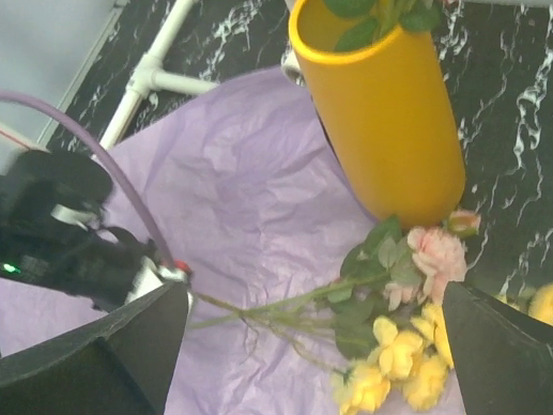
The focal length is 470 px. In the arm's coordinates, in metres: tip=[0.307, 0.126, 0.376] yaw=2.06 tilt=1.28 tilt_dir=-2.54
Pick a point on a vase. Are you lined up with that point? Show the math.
Vase: at (374, 85)
Going straight down, the gripper lands at: (424, 373)
Offset right in the image: about 0.010 m (measured parallel to the ground, though from here the point appears left of the landing spot)
Offset up in the image: about 0.166 m
Image right, in the arm's axes = (cos(yaw), sin(yaw)) = (cos(2.06), sin(2.06)) = (-0.470, 0.883)
Image up, in the arm's axes = (-sin(yaw), cos(yaw)) = (-0.883, -0.470)
Move = offset right * image right + offset up * image up = 0.010 * (-0.470, 0.883) + 0.166 * (-0.883, -0.470) = (-0.151, -0.069) m
Goal = tip + move = (0.307, 0.126) + (-0.151, -0.069) = (0.156, 0.057) m
Length of the move = sqrt((-0.151)^2 + (-0.069)^2) = 0.166 m
Lined up (within 0.02 m)? 0.166 >= 0.02, so no
